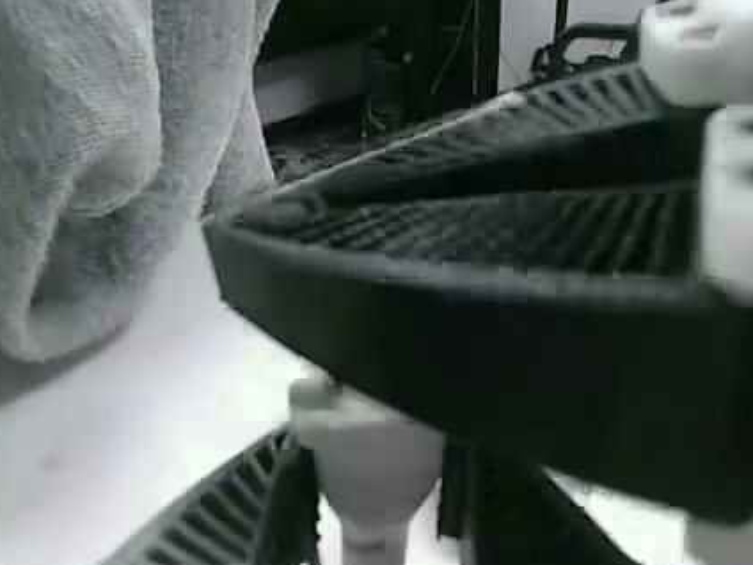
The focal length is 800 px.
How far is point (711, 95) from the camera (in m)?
0.090
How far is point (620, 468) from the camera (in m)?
0.066
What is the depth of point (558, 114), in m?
0.100
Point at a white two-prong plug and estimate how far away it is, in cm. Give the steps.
Location: (364, 473)
Edges: (329, 501), (441, 466)
Size in the image = √((441 − 329)² + (501 − 466)²) = 117 px
Physical size ≈ 1.8 cm
Depth = focal length × physical size / size in the image = 800 × 1.8 / 117 = 12.3 cm
